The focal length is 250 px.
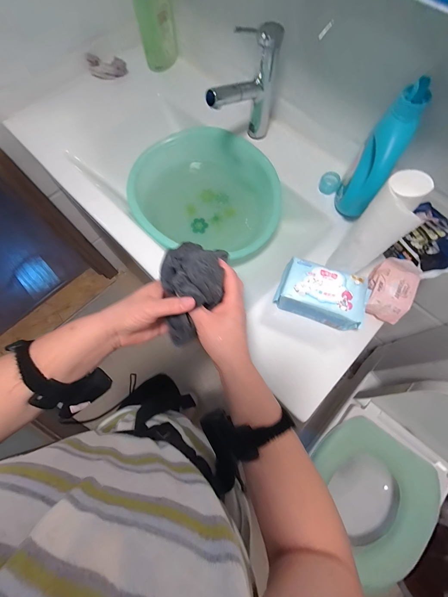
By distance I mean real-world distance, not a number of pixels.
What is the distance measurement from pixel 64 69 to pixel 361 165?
0.94 metres

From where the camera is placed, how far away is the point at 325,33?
56.6cm

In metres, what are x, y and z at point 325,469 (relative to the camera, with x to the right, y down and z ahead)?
(0.335, 0.564, 0.840)

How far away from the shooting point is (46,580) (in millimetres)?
140

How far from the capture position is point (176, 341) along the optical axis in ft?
1.09

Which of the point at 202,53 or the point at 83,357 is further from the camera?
the point at 202,53

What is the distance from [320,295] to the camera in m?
0.42

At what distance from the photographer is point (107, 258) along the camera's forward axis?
4.144 feet

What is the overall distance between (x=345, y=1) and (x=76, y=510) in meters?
0.90

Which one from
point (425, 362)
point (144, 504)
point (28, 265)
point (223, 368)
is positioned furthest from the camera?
point (28, 265)

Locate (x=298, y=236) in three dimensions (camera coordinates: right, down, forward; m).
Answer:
(0.176, -0.147, 0.603)

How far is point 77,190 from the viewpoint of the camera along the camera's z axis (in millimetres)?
793

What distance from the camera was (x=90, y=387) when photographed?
33.5 cm

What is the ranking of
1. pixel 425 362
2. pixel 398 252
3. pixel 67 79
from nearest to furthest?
pixel 398 252, pixel 425 362, pixel 67 79

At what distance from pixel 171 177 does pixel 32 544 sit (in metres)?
0.71

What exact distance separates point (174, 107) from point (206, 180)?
0.28 m

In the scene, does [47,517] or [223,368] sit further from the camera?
[223,368]

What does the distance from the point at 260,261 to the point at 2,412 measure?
0.53 meters

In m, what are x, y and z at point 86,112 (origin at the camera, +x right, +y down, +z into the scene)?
(-0.395, -0.535, 0.732)

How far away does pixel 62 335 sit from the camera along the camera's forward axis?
0.30 meters

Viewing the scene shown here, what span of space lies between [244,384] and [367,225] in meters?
0.31

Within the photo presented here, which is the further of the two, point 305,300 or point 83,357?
point 305,300

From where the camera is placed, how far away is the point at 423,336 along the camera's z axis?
73.8cm
